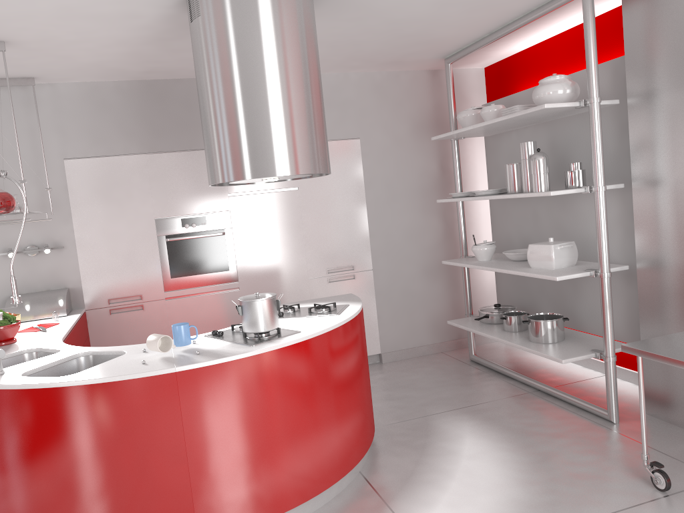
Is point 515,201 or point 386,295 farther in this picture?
point 386,295

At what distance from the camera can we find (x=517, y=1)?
3606 mm

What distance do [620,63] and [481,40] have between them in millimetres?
1115

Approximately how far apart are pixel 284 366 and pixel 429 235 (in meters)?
3.01

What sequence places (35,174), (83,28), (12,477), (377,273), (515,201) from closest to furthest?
1. (12,477)
2. (83,28)
3. (35,174)
4. (515,201)
5. (377,273)

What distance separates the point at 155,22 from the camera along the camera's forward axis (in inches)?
131

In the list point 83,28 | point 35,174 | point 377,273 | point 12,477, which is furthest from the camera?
point 377,273

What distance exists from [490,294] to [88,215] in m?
3.64

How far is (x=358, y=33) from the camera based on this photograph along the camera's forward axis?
395cm

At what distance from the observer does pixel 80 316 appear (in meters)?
4.29

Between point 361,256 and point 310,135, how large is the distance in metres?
2.46

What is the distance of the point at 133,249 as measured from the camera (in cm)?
469

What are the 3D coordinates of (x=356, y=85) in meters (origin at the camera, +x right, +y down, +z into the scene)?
(0.13, -1.49, 5.17)

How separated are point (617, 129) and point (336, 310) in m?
2.09

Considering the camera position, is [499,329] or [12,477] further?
[499,329]

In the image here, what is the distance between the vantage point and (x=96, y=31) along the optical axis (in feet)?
11.0

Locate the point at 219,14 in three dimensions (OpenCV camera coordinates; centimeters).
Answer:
(-57, -113, 278)

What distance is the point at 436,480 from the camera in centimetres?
311

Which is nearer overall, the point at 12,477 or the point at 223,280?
the point at 12,477

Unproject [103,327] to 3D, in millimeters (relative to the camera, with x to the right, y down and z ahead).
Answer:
(-1875, 559, 4652)

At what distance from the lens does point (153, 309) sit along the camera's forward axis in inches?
188

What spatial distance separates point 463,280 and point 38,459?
3559 mm

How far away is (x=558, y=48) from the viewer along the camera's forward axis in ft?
15.0
